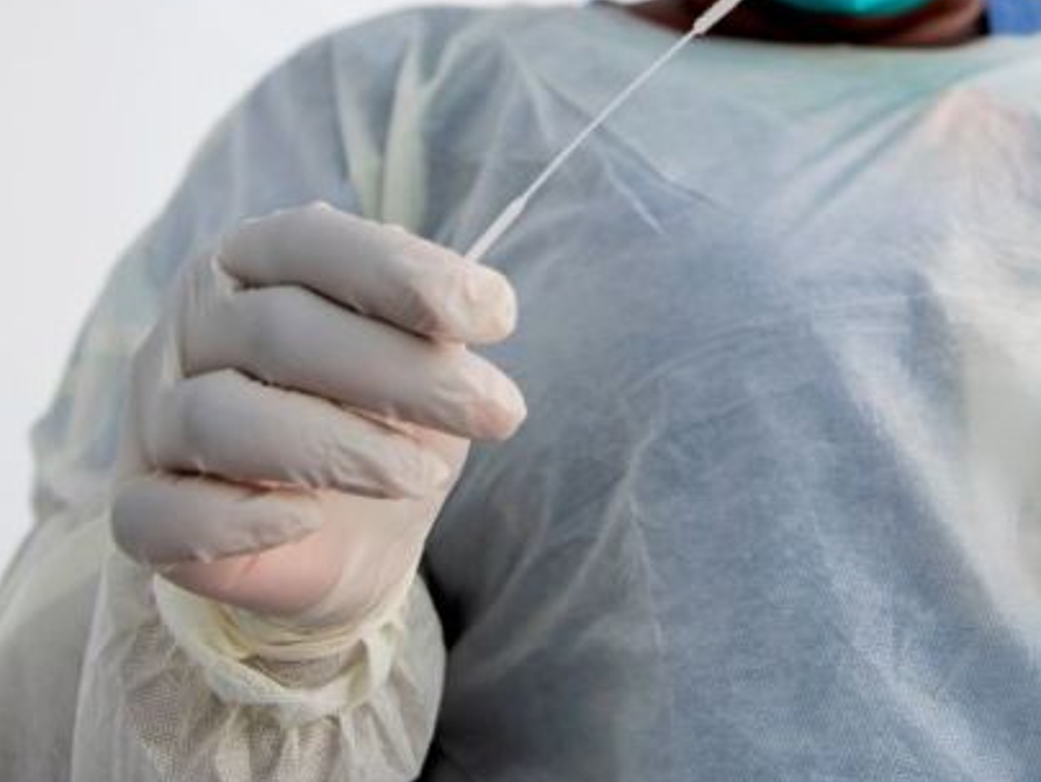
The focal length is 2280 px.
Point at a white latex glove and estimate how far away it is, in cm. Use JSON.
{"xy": [309, 420], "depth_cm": 56.4}
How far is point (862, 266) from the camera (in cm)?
69.5
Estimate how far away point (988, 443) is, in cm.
68.4
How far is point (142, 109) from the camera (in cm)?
221.9
